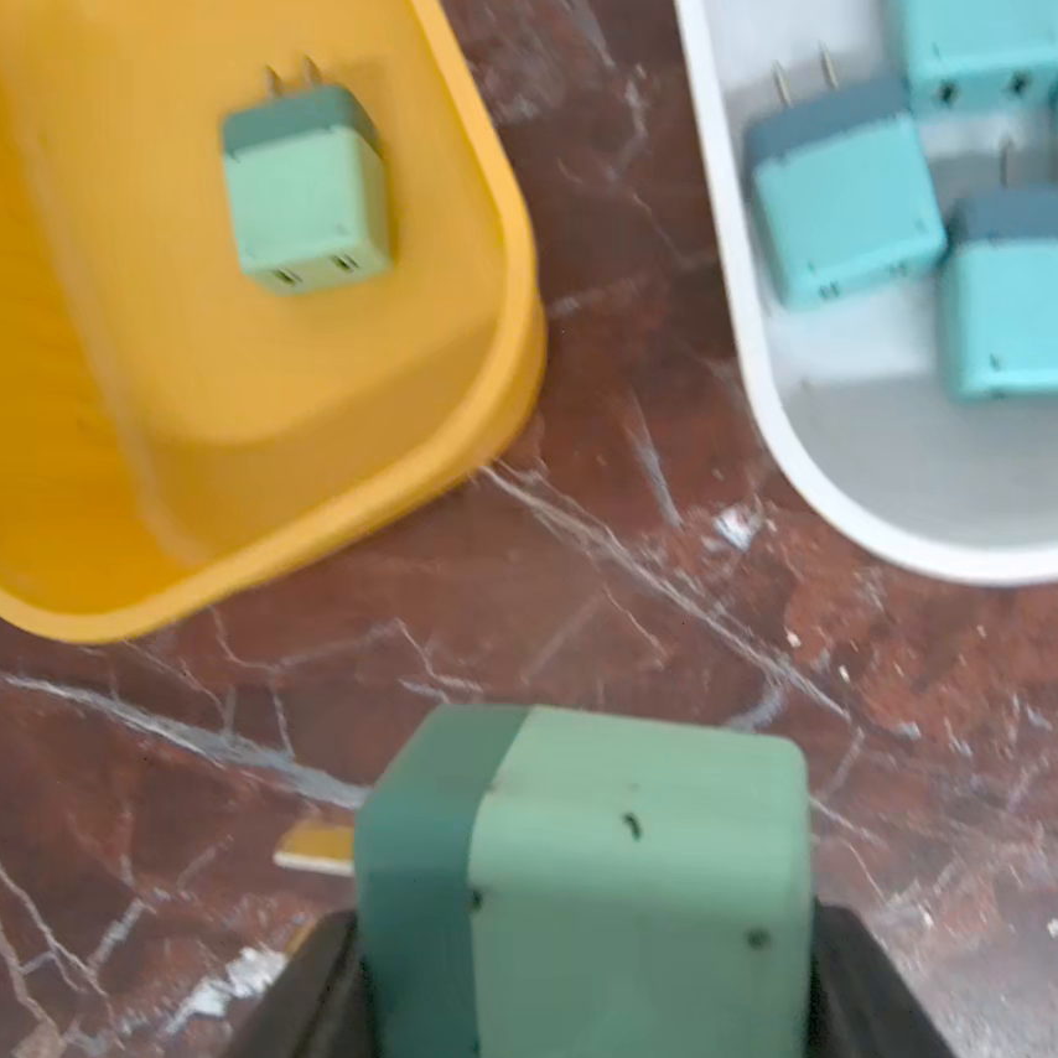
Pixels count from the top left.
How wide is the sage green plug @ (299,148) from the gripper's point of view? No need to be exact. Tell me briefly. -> Close to 2 inches.
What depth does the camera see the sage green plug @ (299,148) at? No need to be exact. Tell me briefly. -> About 9 inches from the camera.
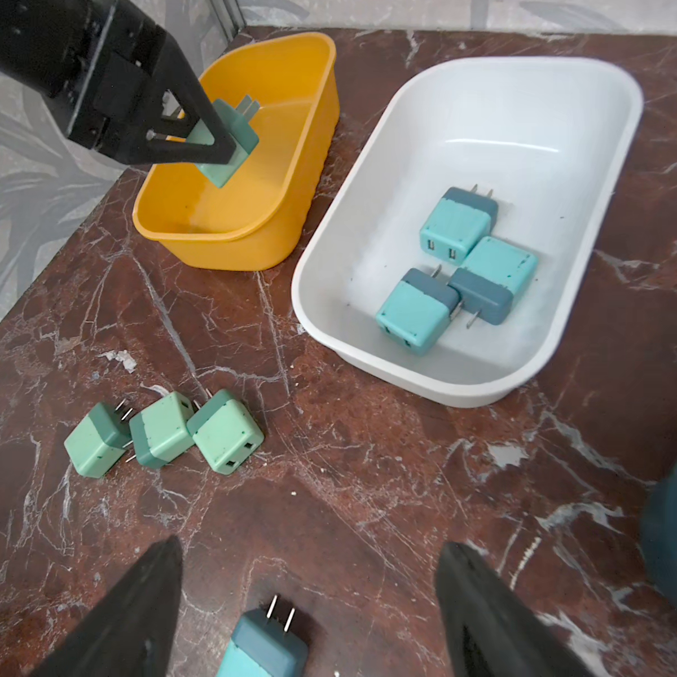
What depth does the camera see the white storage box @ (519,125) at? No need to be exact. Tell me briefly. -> About 12 inches from the camera.
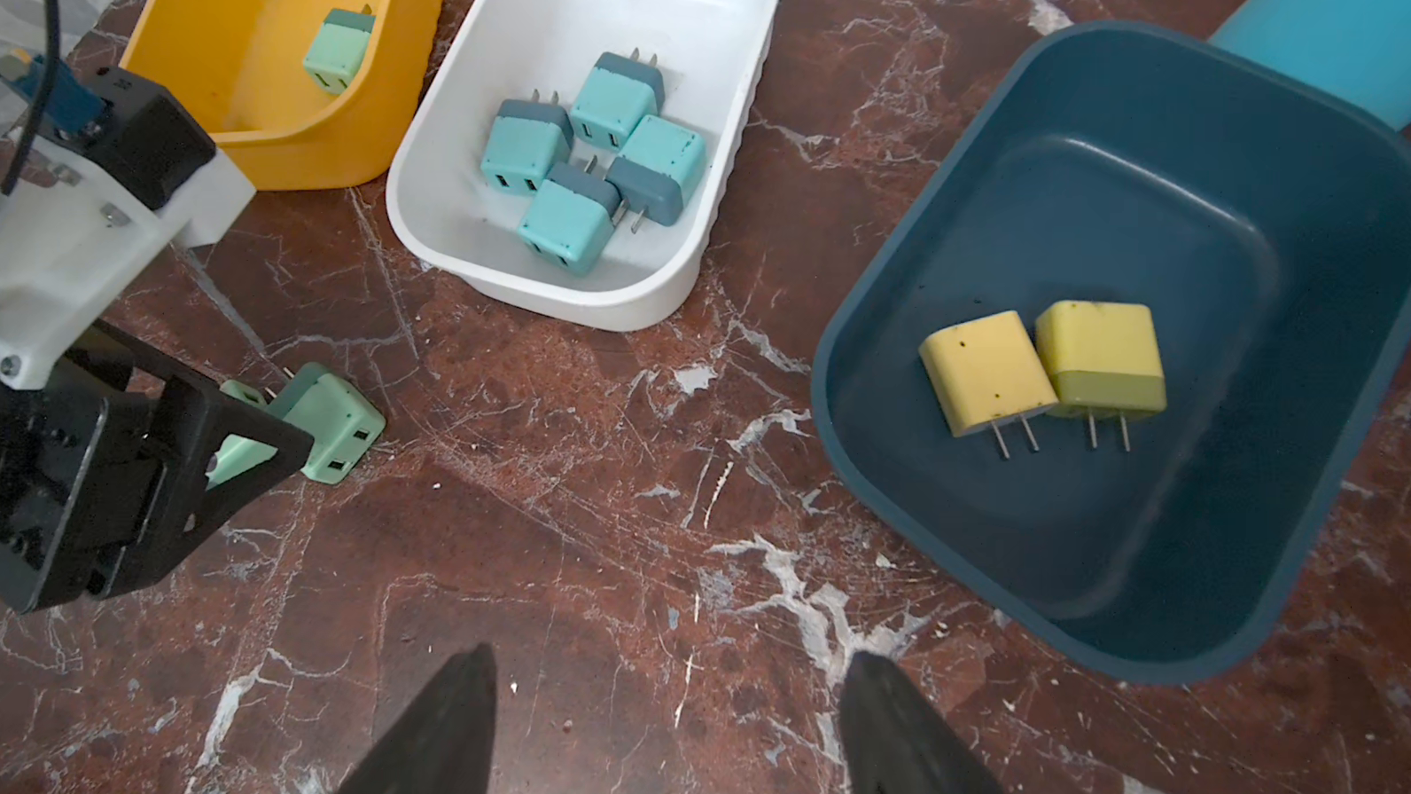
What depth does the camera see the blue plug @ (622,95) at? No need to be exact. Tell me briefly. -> About 13 inches from the camera.
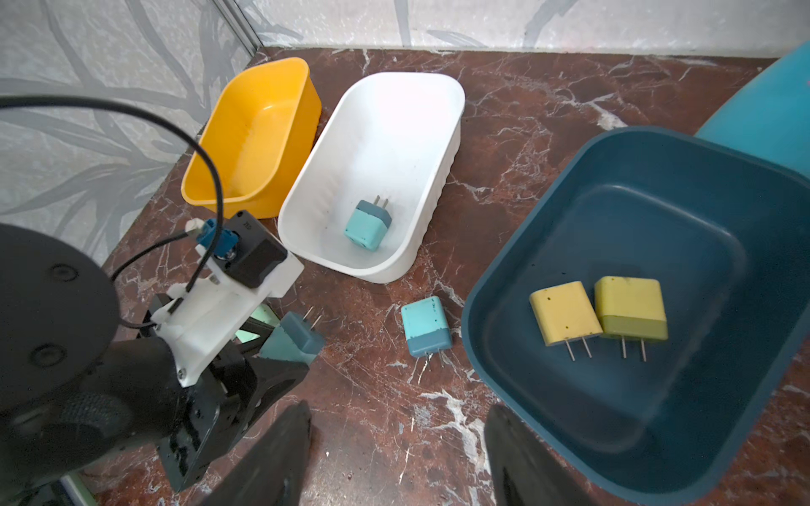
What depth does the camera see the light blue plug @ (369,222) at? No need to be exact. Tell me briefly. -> About 13 inches from the camera.
